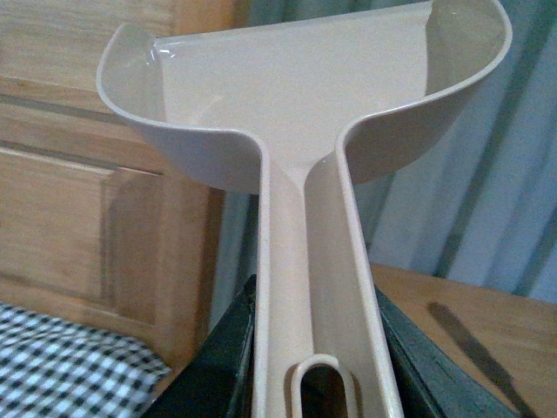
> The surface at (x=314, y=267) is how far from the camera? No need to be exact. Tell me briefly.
It's roughly 0.11 metres from the lens.
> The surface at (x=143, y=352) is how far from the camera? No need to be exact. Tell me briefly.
It's roughly 0.47 metres from the lens.
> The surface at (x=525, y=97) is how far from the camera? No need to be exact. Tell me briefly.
It's roughly 0.64 metres from the lens.
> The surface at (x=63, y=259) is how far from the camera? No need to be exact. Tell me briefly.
It's roughly 0.49 metres from the lens.
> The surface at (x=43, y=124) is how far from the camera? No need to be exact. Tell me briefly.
It's roughly 0.43 metres from the lens.
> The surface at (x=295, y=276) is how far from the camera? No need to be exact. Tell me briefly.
It's roughly 0.10 metres from the lens.
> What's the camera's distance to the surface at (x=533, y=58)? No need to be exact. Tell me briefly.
Its depth is about 0.61 metres.
